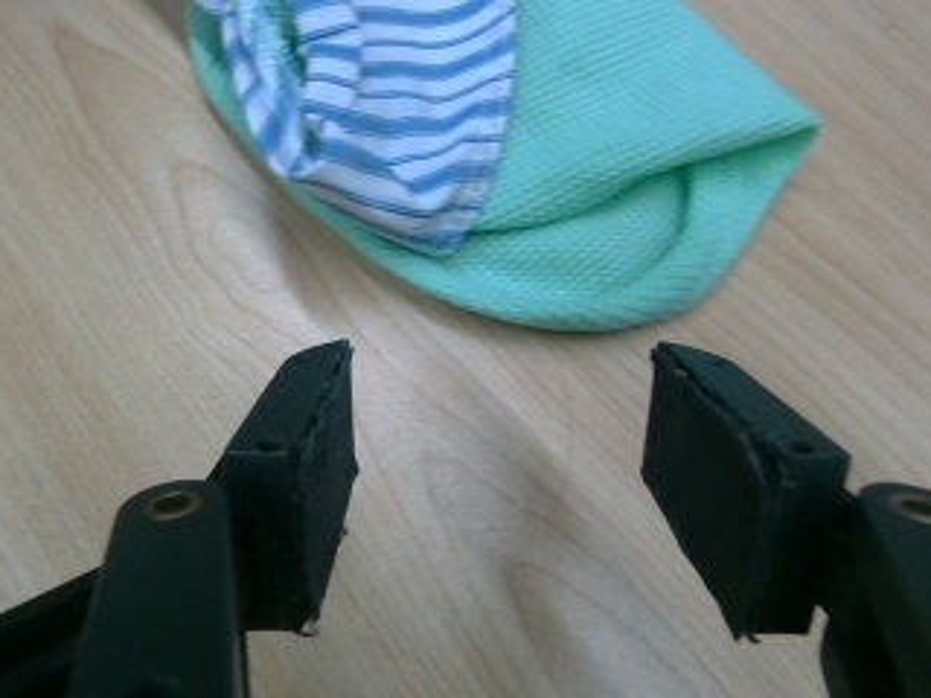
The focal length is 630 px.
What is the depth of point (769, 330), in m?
0.159
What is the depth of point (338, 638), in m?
0.122
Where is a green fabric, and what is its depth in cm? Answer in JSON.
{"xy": [656, 141], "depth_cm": 15.5}
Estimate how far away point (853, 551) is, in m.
0.066
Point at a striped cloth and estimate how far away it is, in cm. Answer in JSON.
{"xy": [373, 79], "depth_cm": 14.4}
